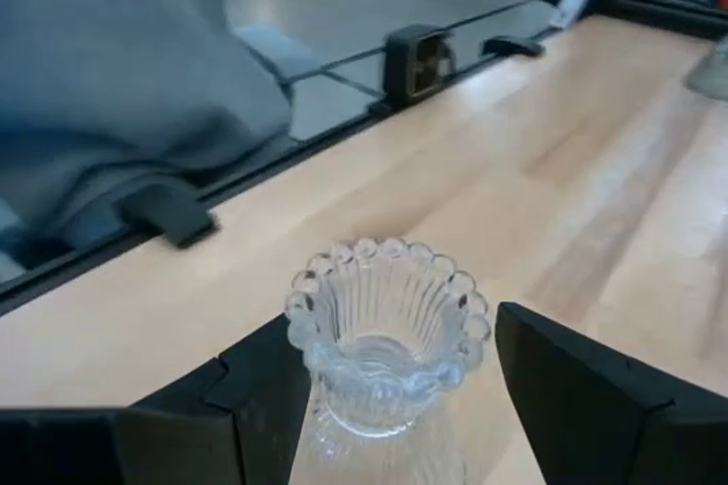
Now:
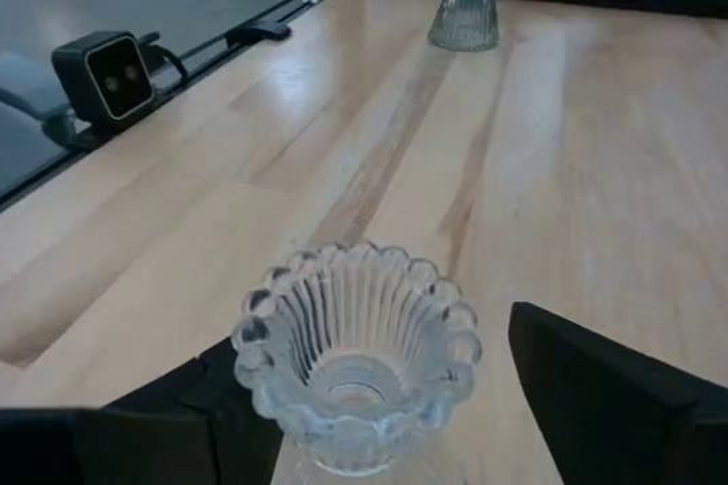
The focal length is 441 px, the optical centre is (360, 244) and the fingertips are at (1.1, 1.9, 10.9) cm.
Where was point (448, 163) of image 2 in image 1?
[712, 202]
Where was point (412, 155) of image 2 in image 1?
[673, 186]
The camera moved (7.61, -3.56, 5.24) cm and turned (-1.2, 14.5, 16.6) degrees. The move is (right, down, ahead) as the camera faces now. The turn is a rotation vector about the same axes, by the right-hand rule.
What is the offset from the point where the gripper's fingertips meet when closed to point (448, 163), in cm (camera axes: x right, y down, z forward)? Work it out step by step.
Match in image 1: (712, 202)
Lens distortion: small
Without the rotation = (712, 202) rotated by (1.2, -14.5, -16.6) degrees = (537, 128)
Disparity in x = 537 - 448 = 89 px
Pixels from centre = 537 - 360 = 177 px
Depth = (focal length * move right - pixels from centre * move ahead) / disparity = (441 * 7.61 - 177 * 5.24) / 89 = (3356.01 - 927.48) / 89 = 2428.53 / 89 = 27.3 cm
Right of the camera = (x - centre x) * depth / focal length = (448 - 360) * 27.3 / 441 = 5.4 cm
Down from the camera = (y - centre y) * depth / focal length = (163 - 244) * 27.3 / 441 = -5.0 cm
Offset = (right, down, depth) - fingertips = (5.4, -5.0, 27.3) - (1.1, 1.9, 10.9) = (4.3, -6.9, 16.4) cm
Would closing now pinch that exact spot? no
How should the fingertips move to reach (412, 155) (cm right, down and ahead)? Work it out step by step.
Match in image 1: (673, 186)
Lens distortion: small
Without the rotation = (673, 186) rotated by (1.2, -14.5, -16.6) degrees = (504, 122)
Disparity in x = 504 - 412 = 92 px
Pixels from centre = 504 - 360 = 144 px
Depth = (focal length * move right - pixels from centre * move ahead) / disparity = (441 * 7.61 - 144 * 5.24) / 92 = (3356.01 - 754.56) / 92 = 2601.45 / 92 = 28.3 cm
Right of the camera = (x - centre x) * depth / focal length = (412 - 360) * 28.3 / 441 = 3.3 cm
Down from the camera = (y - centre y) * depth / focal length = (155 - 244) * 28.3 / 441 = -5.7 cm
Offset = (right, down, depth) - fingertips = (3.3, -5.7, 28.3) - (1.1, 1.9, 10.9) = (2.2, -7.6, 17.4) cm
Would closing now pinch that exact spot? no
